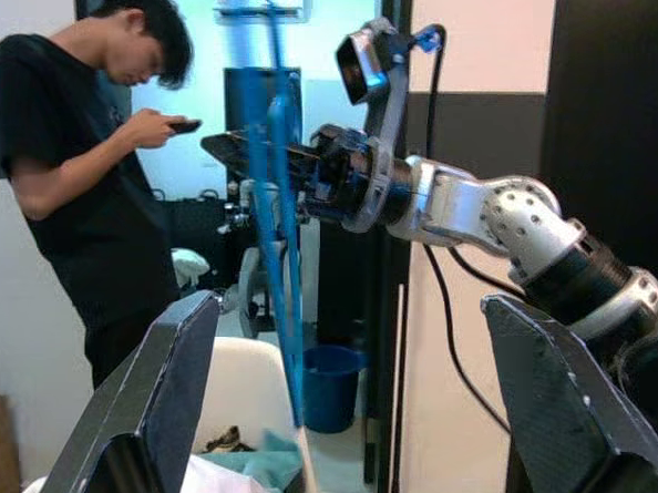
How much further from the camera does the surface at (487, 221) appear to be than the surface at (648, 456), in mm? Answer: 233
what is distance of the surface at (607, 456) to the camera
I need it in mm. Answer: 66
What distance is the surface at (80, 70) from the camera at, in mm? Answer: 885
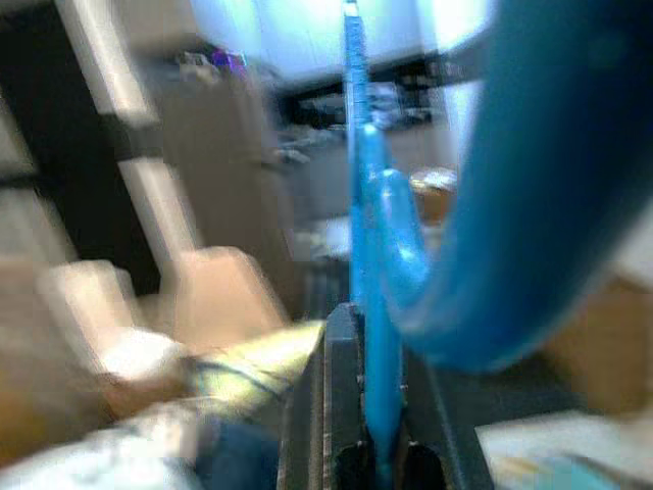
How much further from the camera does the surface at (610, 357) appear to be than the surface at (608, 154), in mm? Answer: 794
what is distance of the surface at (443, 442) to the camera
I need it in mm. Answer: 63
What distance is the surface at (380, 229) from the camera at, in mm? Answer: 60
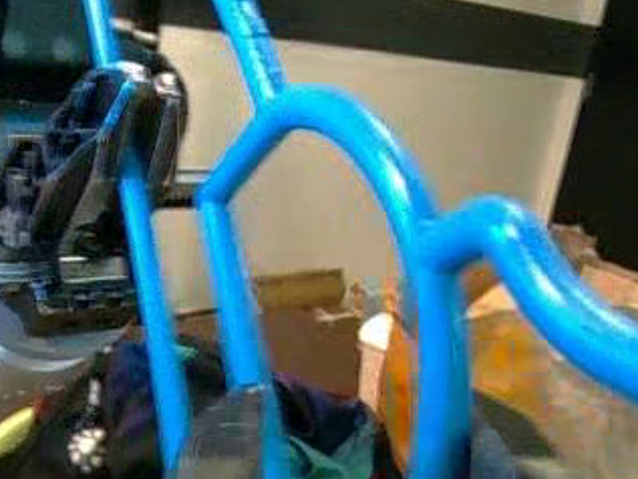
How much further from the camera does the surface at (71, 41) appear to be than the surface at (55, 220), in mm? Answer: 62
what is distance of the surface at (51, 331) to the camera
I need it in mm. Answer: 247
What distance is the surface at (574, 282) from the camera at, in mm? Answer: 83
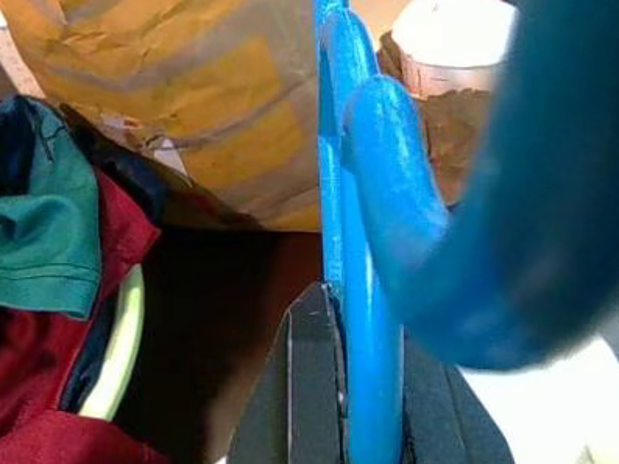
what is distance of the surface at (410, 61) to the camera
I need it in mm. Answer: 358
What distance is the surface at (181, 179) from the camera at, in mm? Answer: 343
